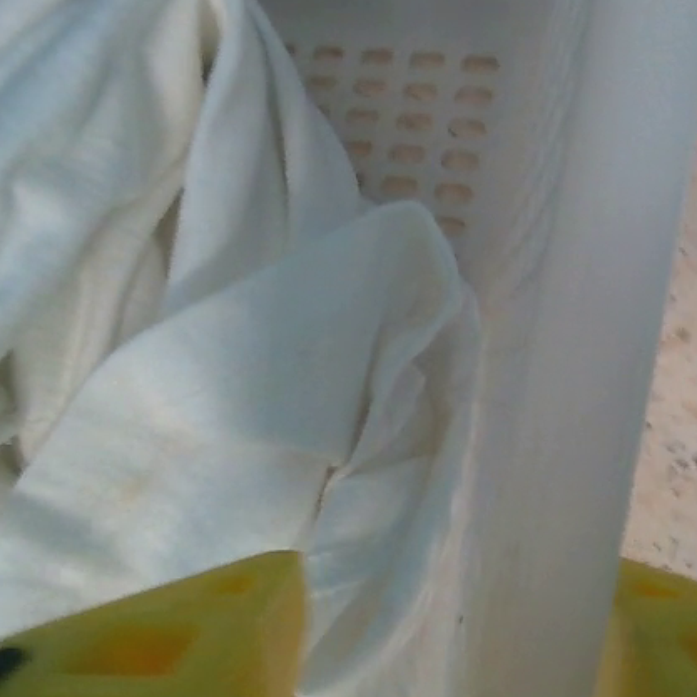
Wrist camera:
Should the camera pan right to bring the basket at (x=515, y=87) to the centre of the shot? Yes.
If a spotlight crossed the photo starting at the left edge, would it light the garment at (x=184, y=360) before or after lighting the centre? Before.
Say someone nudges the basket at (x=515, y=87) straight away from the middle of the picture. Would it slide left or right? Right.
